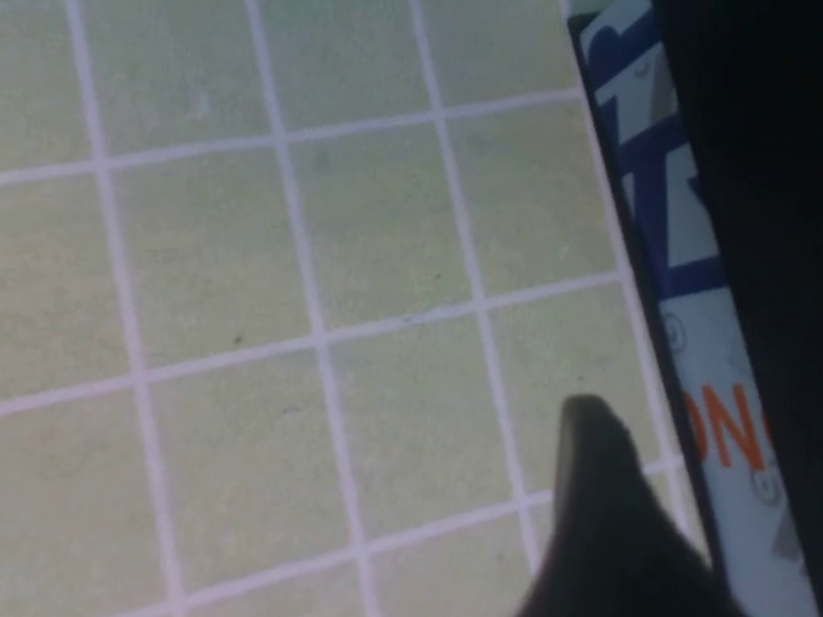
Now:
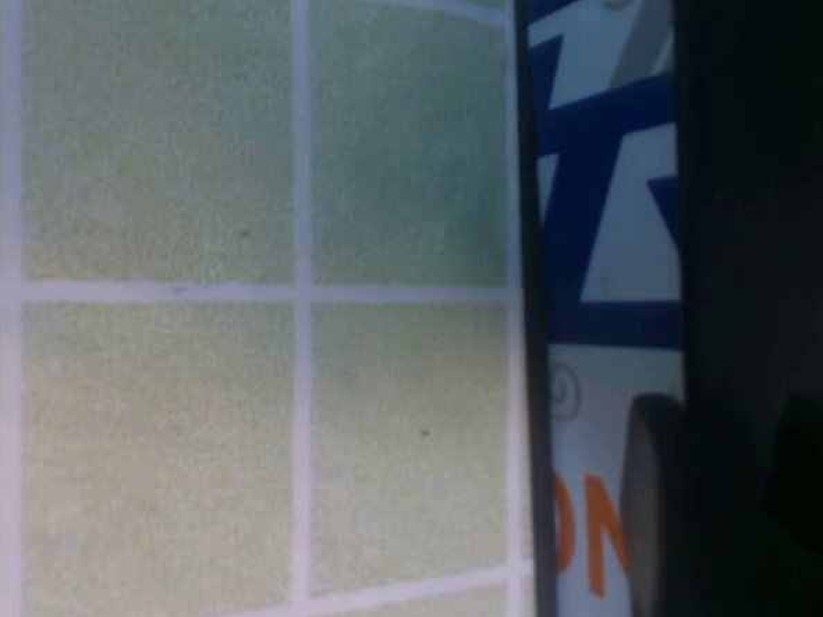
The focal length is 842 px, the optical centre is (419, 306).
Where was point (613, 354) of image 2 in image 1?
[699, 301]
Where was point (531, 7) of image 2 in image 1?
[593, 81]
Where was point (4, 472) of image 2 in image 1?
[337, 439]
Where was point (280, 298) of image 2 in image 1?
[467, 311]
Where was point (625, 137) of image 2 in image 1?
[668, 154]
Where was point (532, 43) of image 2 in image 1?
[600, 103]
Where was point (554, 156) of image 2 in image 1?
[630, 174]
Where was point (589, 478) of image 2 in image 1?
[704, 387]
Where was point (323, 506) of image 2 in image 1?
[522, 435]
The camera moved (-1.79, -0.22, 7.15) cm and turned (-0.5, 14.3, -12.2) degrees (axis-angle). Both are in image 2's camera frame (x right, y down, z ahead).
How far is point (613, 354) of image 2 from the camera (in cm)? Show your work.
In image 1: (699, 301)
Lens distortion: small
Corrected for the turn = (699, 301) rotated by (0.5, -14.3, 12.2) degrees = (477, 329)
Shift in x = 477 - 613 = -136 px
Pixels from centre = 477 - 419 = 58 px
Depth = (focal length * move right - pixels from centre * move ahead) / shift = (842 * (-1.79) - 58 * 7.15) / (-136) = (-1507.18 - 414.7) / (-136) = -1921.88 / (-136) = 14.1 cm
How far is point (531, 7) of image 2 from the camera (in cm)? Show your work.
In image 1: (593, 81)
Lens distortion: small
Corrected for the turn = (593, 81) rotated by (0.5, -14.3, 12.2) degrees = (425, 98)
Shift in x = 425 - 531 = -106 px
Pixels from centre = 425 - 419 = 6 px
Depth = (focal length * move right - pixels from centre * move ahead) / shift = (842 * (-1.79) - 6 * 7.15) / (-106) = (-1507.18 - 42.9) / (-106) = -1550.08 / (-106) = 14.6 cm
